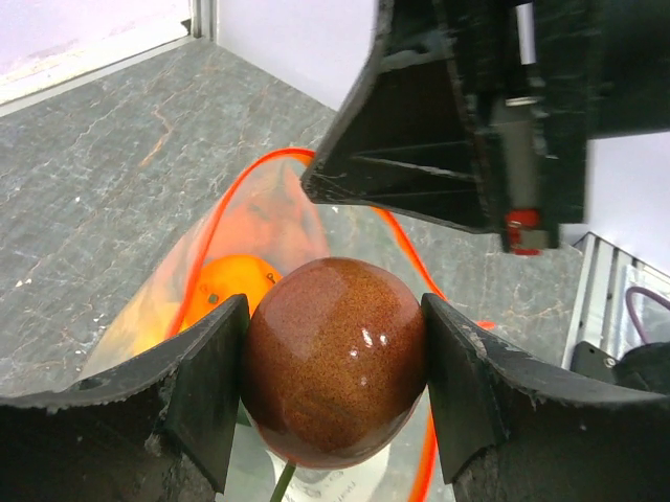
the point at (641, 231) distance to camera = 58 cm
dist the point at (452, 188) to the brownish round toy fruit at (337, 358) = 7 cm
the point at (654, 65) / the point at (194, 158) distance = 50 cm
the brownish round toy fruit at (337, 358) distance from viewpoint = 11 cm
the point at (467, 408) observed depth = 10 cm
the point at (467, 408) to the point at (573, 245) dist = 60 cm
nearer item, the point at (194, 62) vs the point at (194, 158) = the point at (194, 158)
